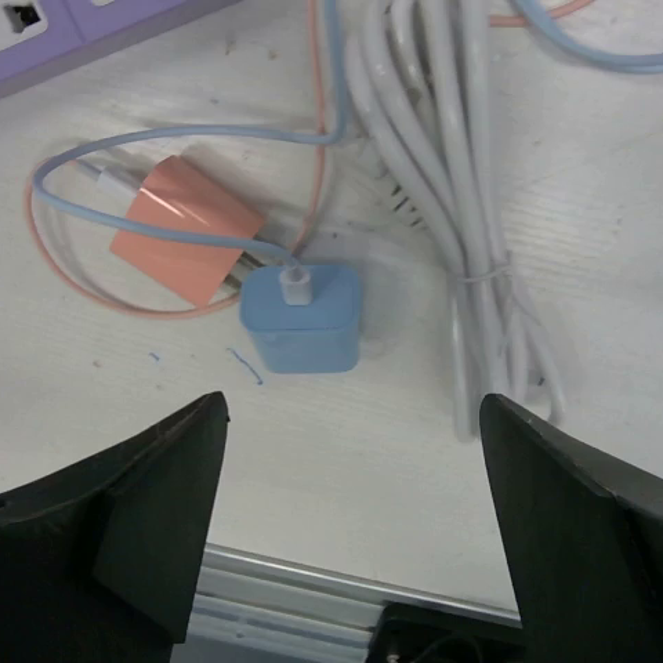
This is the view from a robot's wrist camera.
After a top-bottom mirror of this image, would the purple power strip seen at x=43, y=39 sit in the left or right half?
Left
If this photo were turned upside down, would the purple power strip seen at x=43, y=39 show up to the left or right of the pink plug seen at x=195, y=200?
Right
